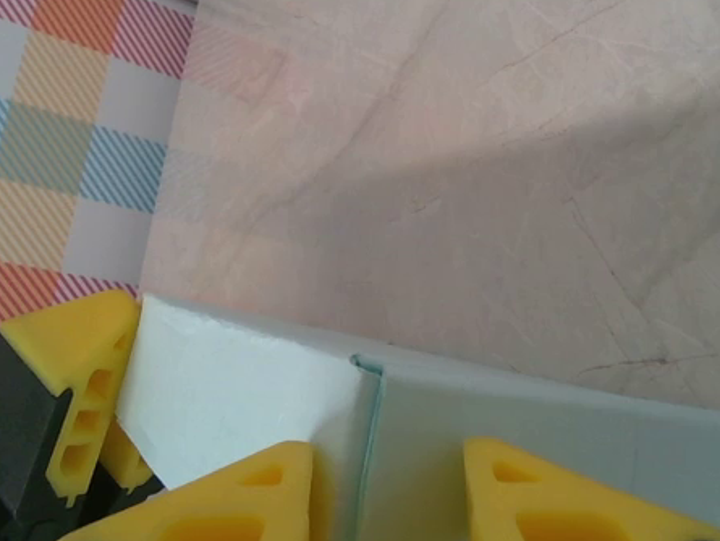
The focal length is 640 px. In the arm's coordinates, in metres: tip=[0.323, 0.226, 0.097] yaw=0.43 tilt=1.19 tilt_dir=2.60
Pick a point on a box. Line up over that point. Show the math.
Box: at (565, 430)
Spot straight below the gripper: (389, 477)
Gap right in the picture ≈ 0.010 m
Gap up in the picture ≈ 0.007 m
Picture right, in the arm's axes = (cos(yaw), sin(yaw)) = (cos(0.43), sin(0.43)) = (0.909, 0.417)
Picture up, in the arm's axes = (-sin(yaw), cos(yaw)) = (-0.417, 0.909)
Move = gap right * picture right + gap up * picture up = 0.010 * (0.909, 0.417) + 0.007 * (-0.417, 0.909) = (0.006, 0.011) m
Goal = tip + move = (0.323, 0.226) + (0.006, 0.011) = (0.329, 0.237) m
Distance to move = sqrt(0.006^2 + 0.011^2) = 0.013 m
Lined up already (within 0.02 m)? 0.013 < 0.02, so yes
